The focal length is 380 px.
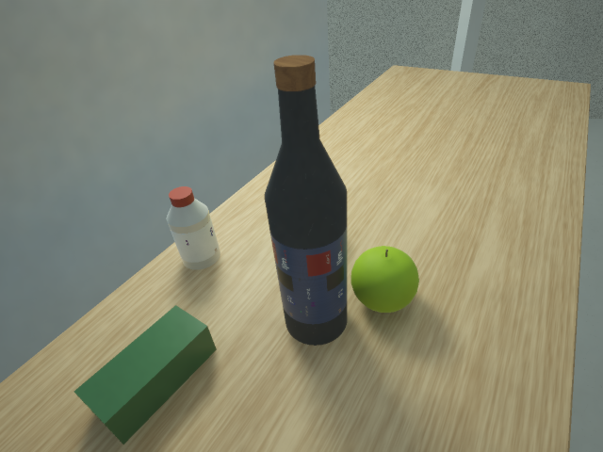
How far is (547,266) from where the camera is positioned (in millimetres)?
497

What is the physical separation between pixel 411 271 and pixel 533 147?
50.8 cm

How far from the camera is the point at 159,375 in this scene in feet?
1.228

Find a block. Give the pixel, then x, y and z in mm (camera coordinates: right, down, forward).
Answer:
(147, 372), at (-152, 144, 373)

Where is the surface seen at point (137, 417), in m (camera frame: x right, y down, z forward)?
(-0.160, 0.186, 0.368)

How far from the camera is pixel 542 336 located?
41.8cm

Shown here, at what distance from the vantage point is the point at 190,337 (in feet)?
1.314

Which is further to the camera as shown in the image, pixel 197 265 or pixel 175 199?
pixel 197 265

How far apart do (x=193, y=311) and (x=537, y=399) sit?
0.394m

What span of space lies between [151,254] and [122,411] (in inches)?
22.61

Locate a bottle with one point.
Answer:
(307, 213)

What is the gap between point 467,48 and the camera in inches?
57.38

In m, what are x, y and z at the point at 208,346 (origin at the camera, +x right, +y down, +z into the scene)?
(-0.104, 0.135, 0.424)

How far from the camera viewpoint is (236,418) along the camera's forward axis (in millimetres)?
376

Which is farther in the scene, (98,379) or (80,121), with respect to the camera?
(80,121)

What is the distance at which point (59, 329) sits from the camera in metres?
0.738

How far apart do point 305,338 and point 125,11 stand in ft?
2.136

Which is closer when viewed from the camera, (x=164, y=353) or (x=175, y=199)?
(x=164, y=353)

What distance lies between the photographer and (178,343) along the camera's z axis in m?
0.396
